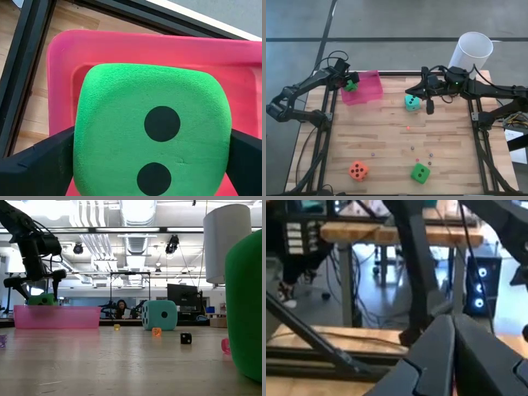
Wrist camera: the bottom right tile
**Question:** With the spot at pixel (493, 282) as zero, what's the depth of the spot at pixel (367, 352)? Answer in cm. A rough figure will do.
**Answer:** around -162 centimetres

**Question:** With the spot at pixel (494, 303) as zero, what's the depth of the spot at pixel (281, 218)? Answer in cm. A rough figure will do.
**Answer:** around -73 centimetres

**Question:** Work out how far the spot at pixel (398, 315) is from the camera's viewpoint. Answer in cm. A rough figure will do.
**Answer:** around 253 centimetres

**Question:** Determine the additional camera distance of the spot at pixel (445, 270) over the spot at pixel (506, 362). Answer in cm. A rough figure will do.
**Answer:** around 271 centimetres

